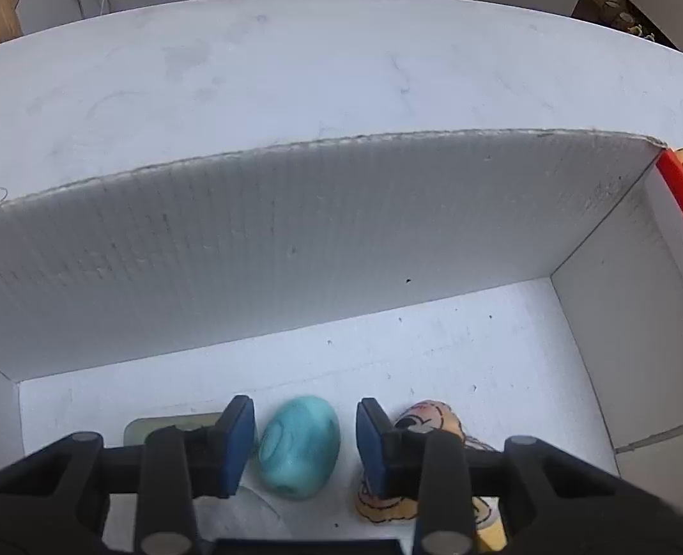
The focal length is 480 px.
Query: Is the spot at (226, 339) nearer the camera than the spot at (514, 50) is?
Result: Yes.
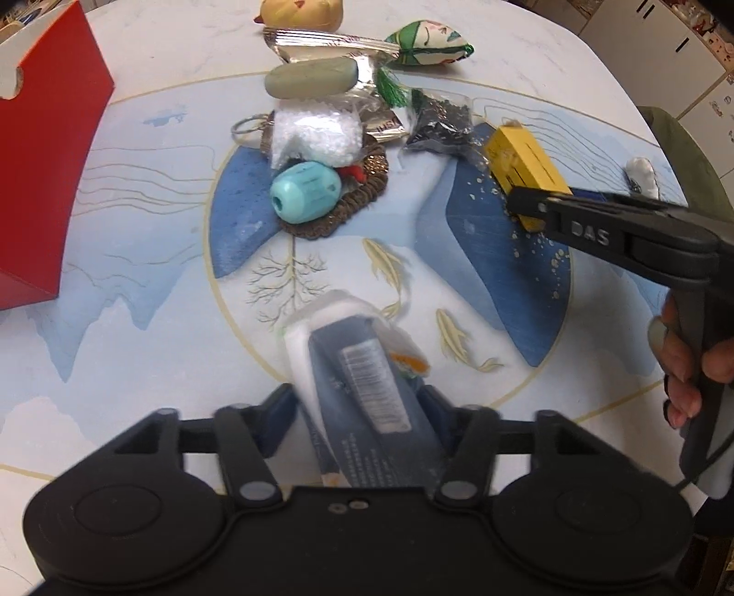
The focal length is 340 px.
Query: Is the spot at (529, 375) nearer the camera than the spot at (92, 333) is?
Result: No.
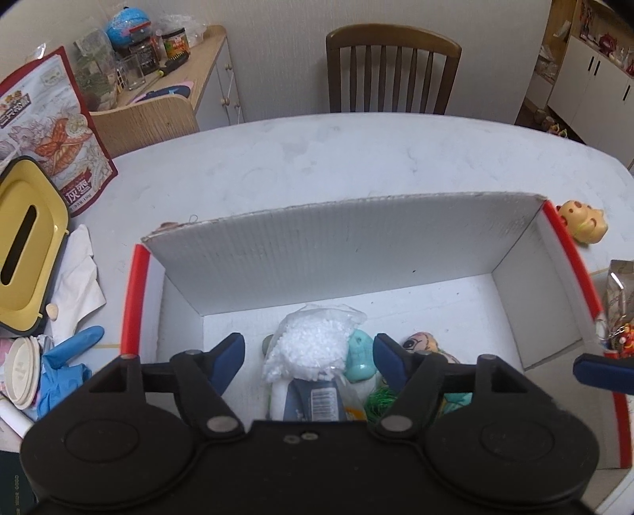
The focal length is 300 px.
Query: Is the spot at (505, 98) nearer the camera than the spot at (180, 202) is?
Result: No.
